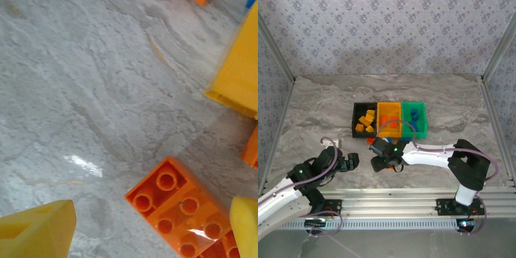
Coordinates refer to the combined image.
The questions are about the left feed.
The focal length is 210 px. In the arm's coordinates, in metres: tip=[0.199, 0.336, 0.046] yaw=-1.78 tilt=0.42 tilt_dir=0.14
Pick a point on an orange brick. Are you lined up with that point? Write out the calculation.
Orange brick: at (185, 212)
Spot straight below the gripper: (156, 199)
Gap right in the picture ~ 0.014 m
Gap up in the picture ~ -0.004 m
Picture right, in the arm's axes = (cos(yaw), sin(yaw)) = (cos(-1.78), sin(-1.78)) = (-0.208, -0.978)
Picture up, in the arm's axes = (-sin(yaw), cos(yaw)) = (0.978, -0.208)
Move = gap right * picture right + gap up * picture up = 0.014 * (-0.208, -0.978) + (-0.004) * (0.978, -0.208) = (-0.007, -0.013) m
Target = tip + move = (0.199, 0.336) + (-0.007, -0.013) = (0.192, 0.323) m
Distance to move = sqrt((-0.007)**2 + (-0.013)**2) = 0.015 m
Lined up (within 0.02 m)? 0.015 < 0.02, so yes
